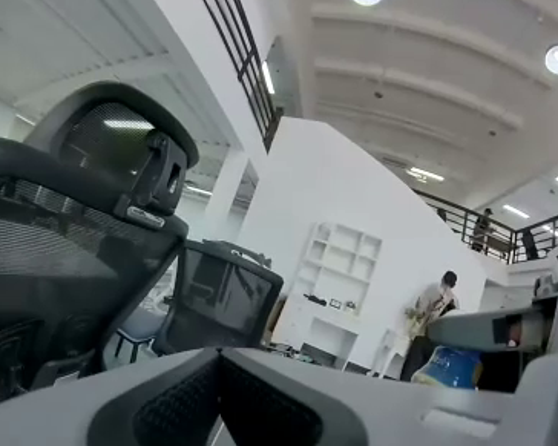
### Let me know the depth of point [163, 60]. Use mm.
1919 mm

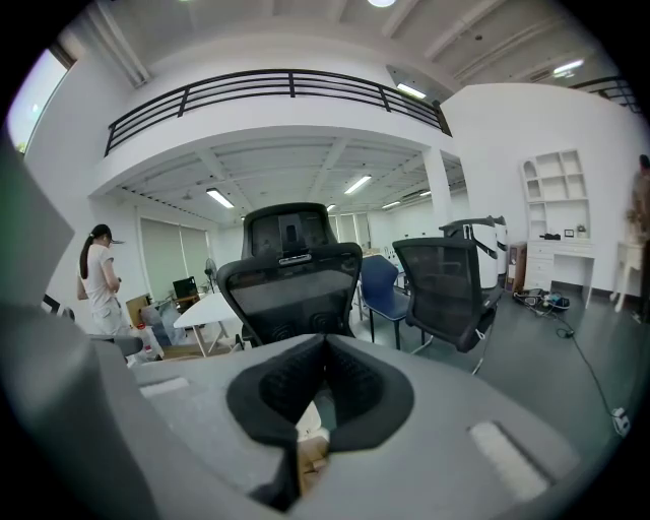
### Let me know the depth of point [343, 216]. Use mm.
5247 mm

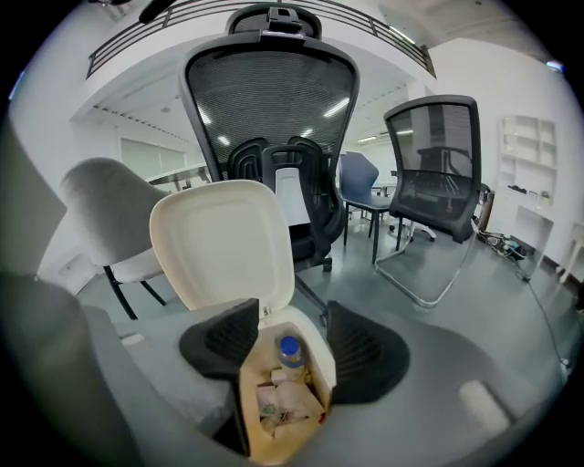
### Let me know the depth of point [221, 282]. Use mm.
200 mm

